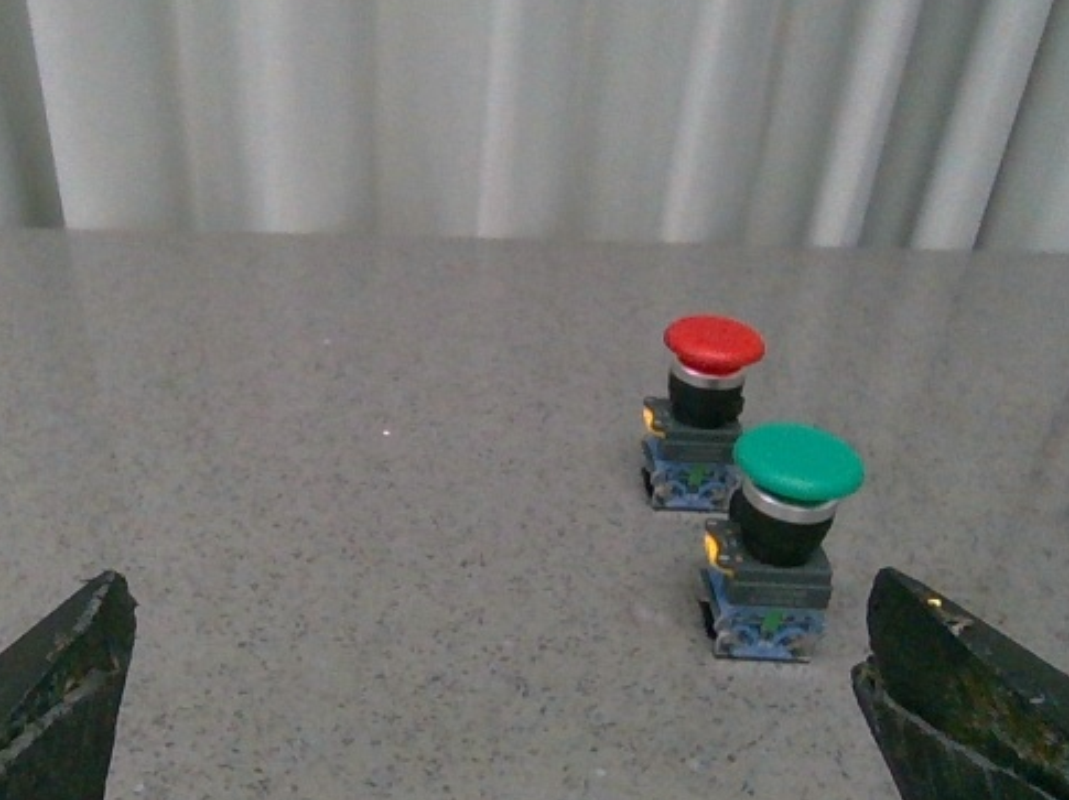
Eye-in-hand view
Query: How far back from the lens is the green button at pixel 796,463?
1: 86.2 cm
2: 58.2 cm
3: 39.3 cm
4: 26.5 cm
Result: 4
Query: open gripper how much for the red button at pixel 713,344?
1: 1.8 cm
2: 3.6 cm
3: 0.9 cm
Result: 2
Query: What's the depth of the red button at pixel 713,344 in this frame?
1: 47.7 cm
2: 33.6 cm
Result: 2
